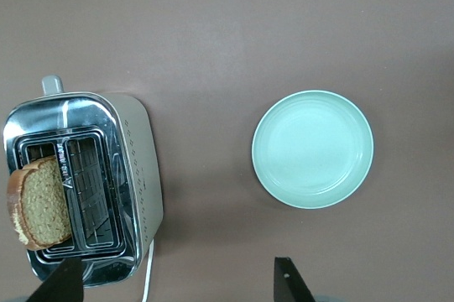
Prompt: From the camera's view, to which side is the toaster displaced from the gripper, left or right?
Response: left

Prompt: In the camera image, if the gripper moves a little to the right, is it moving away from or toward the toaster?
Response: away from

